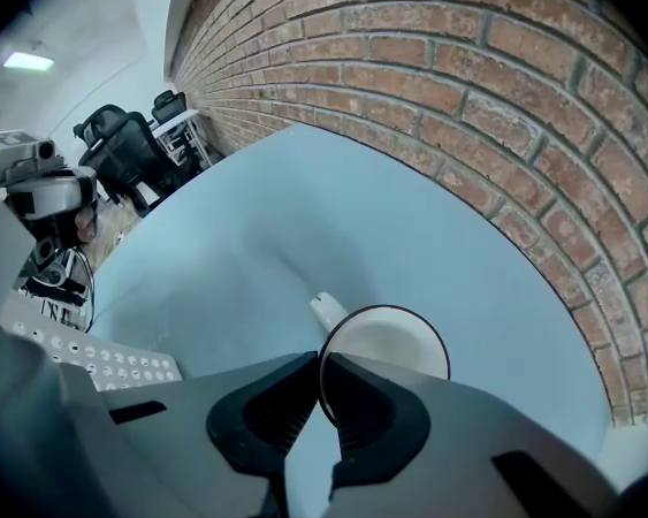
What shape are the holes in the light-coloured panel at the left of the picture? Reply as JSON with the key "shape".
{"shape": "round"}

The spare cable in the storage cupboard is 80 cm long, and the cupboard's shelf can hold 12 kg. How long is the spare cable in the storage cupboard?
80 cm

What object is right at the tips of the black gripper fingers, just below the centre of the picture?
A white mug

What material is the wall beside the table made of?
Brick

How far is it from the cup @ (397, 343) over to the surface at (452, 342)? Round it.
0.12 m

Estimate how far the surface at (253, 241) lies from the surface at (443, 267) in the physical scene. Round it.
0.28 m

